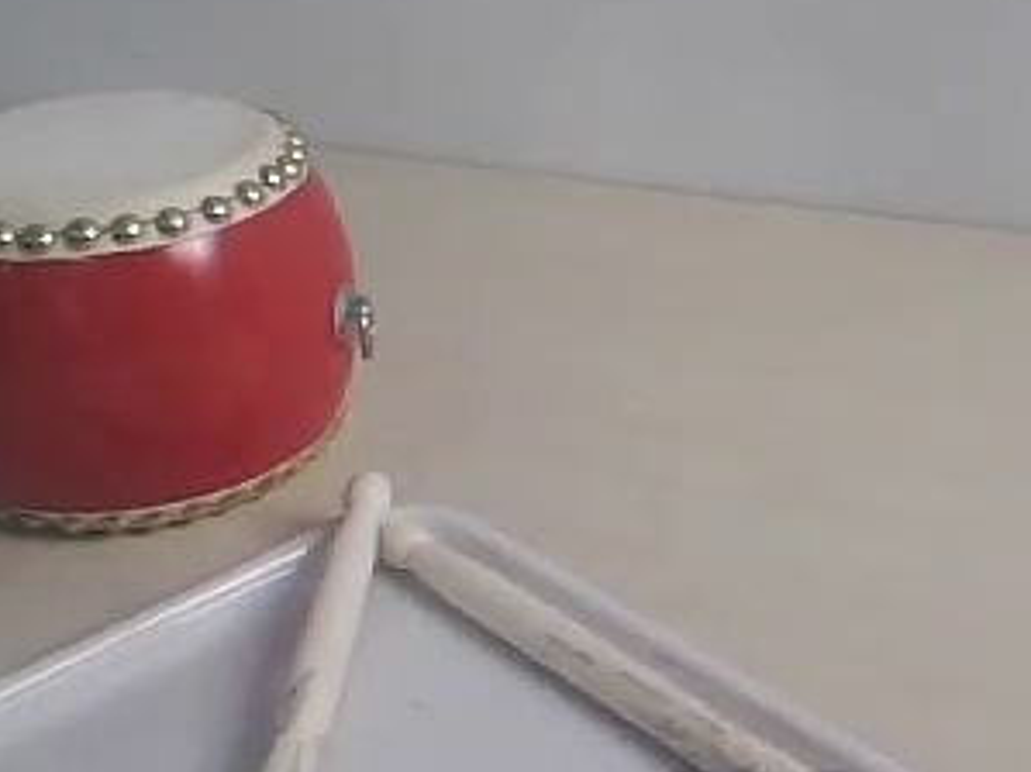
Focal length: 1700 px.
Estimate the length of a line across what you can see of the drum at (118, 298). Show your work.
True span: about 14.2 cm
Opposite edges: (53, 102), (192, 517)
Apparent span = sqrt((192 - 53)^2 + (517 - 102)^2) = 438 px
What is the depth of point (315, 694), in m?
0.427
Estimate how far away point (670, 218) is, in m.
0.731
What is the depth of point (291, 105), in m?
0.826
